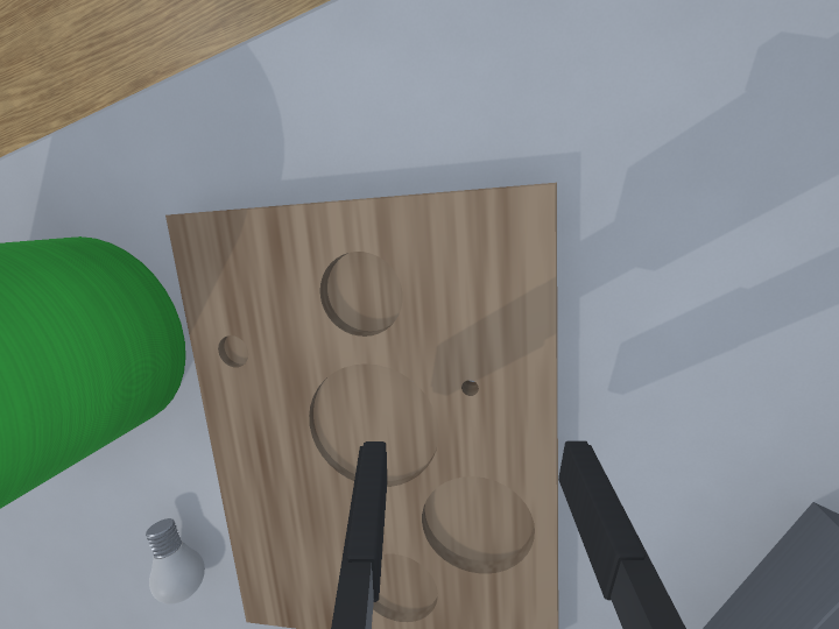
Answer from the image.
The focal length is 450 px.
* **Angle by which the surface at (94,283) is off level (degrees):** 90 degrees
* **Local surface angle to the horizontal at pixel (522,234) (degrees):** 0 degrees
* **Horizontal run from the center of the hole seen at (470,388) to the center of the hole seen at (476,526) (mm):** 56 millimeters
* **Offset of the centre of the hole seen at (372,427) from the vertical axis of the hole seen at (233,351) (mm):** 60 millimeters
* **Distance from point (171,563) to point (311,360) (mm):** 122 millimeters
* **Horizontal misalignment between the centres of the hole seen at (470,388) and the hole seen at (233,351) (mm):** 90 millimeters
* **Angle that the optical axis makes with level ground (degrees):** 72 degrees
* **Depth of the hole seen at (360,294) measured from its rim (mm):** 7 millimeters
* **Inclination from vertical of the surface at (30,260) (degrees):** 0 degrees
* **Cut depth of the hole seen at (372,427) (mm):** 4 millimeters
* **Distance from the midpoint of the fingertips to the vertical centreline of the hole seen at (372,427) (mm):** 40 millimeters
